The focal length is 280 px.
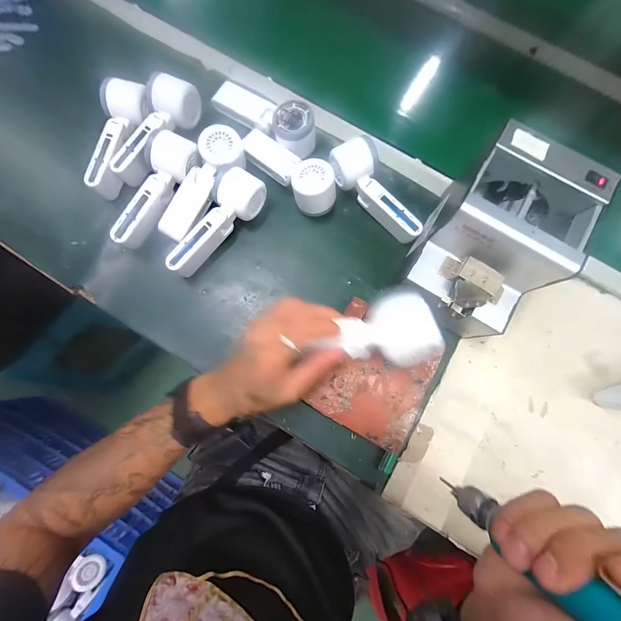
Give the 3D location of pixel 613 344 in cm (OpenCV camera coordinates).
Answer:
(42.1, 4.7, 38.4)

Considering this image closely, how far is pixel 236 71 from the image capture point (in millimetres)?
450

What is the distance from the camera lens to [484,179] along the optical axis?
1.019 ft

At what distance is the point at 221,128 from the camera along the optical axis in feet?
1.205

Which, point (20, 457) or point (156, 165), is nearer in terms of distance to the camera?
point (156, 165)

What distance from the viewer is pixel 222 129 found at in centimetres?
36.7

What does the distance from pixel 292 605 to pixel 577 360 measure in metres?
0.462

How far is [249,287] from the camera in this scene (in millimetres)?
393

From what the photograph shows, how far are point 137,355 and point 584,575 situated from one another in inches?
45.27

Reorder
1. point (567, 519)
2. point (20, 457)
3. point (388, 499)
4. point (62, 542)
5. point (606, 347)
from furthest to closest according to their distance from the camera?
1. point (20, 457)
2. point (606, 347)
3. point (388, 499)
4. point (62, 542)
5. point (567, 519)

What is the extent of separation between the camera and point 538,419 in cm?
36.4

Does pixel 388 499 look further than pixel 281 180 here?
No

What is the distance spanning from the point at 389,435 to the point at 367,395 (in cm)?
5.1

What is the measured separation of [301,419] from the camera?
0.354 meters

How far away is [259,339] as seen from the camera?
0.779 feet

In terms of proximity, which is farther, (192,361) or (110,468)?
(192,361)

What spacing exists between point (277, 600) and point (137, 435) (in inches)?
8.44

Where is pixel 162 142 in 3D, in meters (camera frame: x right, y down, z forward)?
(-0.194, -0.220, 0.362)

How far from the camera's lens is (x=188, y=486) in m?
0.456

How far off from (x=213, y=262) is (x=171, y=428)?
22.0 centimetres

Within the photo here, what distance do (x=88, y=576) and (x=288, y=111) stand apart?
3.017ft

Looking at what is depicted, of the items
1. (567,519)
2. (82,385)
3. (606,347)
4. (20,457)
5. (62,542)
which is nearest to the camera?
(567,519)

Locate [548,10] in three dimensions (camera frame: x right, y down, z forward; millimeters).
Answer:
(525, -663, 609)
